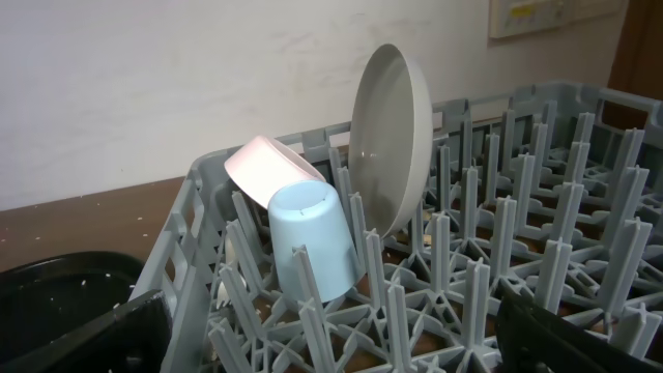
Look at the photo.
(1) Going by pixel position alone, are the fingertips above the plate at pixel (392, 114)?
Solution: No
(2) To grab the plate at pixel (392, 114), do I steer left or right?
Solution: Right
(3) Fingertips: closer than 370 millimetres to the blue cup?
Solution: Yes
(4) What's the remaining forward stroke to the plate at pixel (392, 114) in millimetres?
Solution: Roughly 257 millimetres
